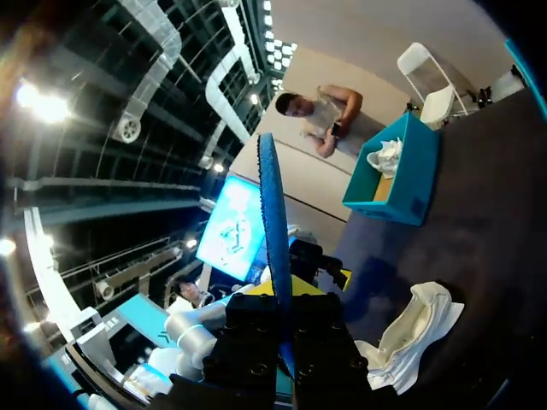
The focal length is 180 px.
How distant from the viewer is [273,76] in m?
4.590

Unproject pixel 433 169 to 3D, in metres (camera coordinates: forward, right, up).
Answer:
(0.378, 0.425, 0.117)

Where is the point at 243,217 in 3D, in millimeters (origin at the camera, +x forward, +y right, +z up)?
(1920, -464, -78)

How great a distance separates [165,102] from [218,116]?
2.004 metres

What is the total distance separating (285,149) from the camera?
7.270ft

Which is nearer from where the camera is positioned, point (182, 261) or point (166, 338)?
point (166, 338)

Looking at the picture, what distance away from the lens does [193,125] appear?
4.254m

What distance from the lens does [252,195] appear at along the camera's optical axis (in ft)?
6.343

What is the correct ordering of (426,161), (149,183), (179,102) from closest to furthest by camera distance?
(426,161) < (179,102) < (149,183)

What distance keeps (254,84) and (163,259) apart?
6.562 m

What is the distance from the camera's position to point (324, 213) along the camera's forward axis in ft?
6.722

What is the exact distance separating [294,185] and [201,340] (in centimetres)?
184.8

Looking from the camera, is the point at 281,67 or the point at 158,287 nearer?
the point at 281,67

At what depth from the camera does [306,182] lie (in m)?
2.107

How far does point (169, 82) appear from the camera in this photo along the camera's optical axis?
101.52 inches

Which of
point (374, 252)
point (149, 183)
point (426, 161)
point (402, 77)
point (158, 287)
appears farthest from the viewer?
point (158, 287)

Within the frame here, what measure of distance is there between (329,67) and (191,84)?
139.02 inches

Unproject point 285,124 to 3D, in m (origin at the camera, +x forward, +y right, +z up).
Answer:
(2.221, -0.011, 1.152)

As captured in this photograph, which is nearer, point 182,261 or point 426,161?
point 426,161

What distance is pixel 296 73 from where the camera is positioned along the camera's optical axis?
1968mm

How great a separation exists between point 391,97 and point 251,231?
8.448 ft

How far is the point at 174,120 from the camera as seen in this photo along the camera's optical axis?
346.5 cm

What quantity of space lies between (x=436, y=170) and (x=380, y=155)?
0.748ft
